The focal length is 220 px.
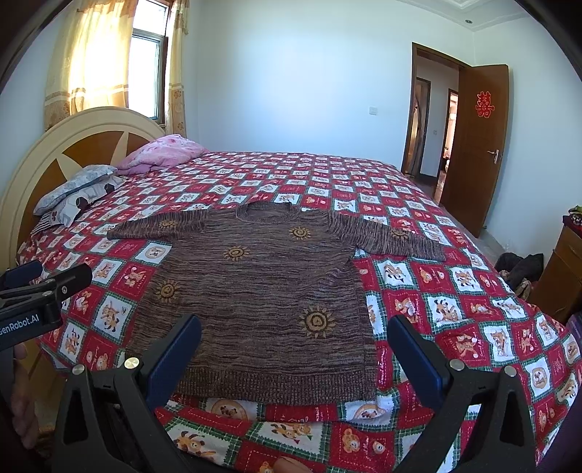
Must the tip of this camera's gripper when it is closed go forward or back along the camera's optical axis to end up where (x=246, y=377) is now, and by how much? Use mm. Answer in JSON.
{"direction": "forward", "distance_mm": 126}

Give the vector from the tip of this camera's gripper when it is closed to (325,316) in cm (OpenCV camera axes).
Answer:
(4.8, 6.5, 20.4)

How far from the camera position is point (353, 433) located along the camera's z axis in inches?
7.88

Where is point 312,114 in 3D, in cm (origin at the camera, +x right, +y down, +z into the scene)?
(19.9, -146.0, 207.0)

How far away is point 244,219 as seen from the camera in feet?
1.90

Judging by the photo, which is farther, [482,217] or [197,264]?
[482,217]

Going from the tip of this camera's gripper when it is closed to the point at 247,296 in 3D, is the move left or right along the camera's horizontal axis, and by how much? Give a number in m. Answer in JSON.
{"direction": "left", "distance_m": 0.077}

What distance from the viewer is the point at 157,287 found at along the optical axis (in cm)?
35.9

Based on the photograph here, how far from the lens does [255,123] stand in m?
2.15

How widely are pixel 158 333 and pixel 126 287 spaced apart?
143 mm

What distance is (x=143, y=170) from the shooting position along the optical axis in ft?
3.67

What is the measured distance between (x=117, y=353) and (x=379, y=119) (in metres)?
2.68

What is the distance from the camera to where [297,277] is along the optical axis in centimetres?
39.8

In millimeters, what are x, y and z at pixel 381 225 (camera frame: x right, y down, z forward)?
(233, -66, 557)

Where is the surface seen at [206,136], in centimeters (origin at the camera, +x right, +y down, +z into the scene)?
(-102.5, -133.0, 223.4)

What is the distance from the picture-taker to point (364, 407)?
228mm

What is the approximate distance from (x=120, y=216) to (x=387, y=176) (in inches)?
47.68

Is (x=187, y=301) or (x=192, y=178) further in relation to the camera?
(x=192, y=178)

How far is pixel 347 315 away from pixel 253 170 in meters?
0.90

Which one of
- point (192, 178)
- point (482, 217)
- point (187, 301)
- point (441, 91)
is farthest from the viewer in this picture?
point (441, 91)

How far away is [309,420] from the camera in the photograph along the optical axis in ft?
0.72

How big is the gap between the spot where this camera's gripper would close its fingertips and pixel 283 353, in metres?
0.19

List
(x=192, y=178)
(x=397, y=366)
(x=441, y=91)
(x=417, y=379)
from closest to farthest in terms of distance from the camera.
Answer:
1. (x=417, y=379)
2. (x=397, y=366)
3. (x=192, y=178)
4. (x=441, y=91)

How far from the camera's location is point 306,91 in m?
1.94

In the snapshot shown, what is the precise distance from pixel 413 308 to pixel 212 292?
0.34 metres

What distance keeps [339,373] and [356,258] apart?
0.25 m
